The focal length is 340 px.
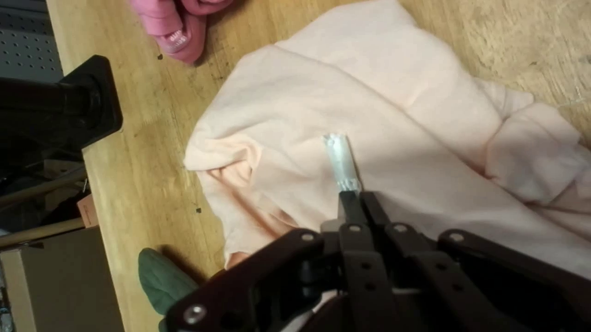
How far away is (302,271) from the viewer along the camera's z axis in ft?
0.386

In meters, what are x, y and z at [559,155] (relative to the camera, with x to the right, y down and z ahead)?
(0.107, -0.005, 0.139)

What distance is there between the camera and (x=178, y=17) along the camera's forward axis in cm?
23.8

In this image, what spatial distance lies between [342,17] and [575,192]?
14.3 cm

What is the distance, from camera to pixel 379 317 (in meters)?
0.075

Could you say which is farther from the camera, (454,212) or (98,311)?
(98,311)

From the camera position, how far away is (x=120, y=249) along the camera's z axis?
13.78 inches

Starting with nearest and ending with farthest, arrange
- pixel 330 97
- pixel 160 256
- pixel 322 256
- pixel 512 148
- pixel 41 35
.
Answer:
pixel 322 256 → pixel 512 148 → pixel 330 97 → pixel 160 256 → pixel 41 35

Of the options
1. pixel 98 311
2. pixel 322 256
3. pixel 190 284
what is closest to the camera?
pixel 322 256

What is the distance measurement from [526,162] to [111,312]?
0.835 metres

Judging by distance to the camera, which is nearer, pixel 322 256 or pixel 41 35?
pixel 322 256

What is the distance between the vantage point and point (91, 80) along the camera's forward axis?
33.1 cm

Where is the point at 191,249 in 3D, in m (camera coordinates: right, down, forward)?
(-0.093, 0.072, 0.300)

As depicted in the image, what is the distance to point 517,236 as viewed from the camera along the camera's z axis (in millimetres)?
142

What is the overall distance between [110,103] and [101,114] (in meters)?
0.017

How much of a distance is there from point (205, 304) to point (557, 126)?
14.9 centimetres

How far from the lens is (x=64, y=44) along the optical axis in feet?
1.200

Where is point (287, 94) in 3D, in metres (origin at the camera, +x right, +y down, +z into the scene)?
(-0.005, -0.040, 0.187)

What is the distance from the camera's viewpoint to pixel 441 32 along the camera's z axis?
0.191 meters

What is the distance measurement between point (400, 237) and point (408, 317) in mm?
41

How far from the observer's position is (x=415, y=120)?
0.159 m

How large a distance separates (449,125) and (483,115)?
0.015 meters

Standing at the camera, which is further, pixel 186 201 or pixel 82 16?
pixel 82 16
